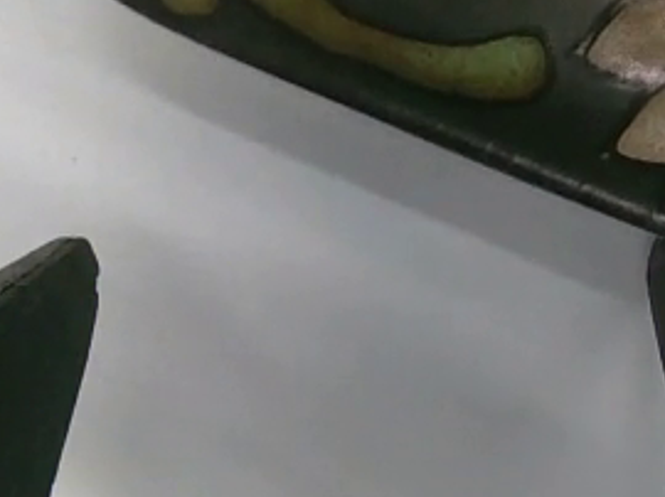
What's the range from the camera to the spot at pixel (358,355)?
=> 17 cm
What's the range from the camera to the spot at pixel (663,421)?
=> 16 cm
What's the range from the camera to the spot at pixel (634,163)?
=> 12 cm
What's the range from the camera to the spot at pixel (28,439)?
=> 13 cm
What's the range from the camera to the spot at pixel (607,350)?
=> 15 cm
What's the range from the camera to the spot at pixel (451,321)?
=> 16 cm
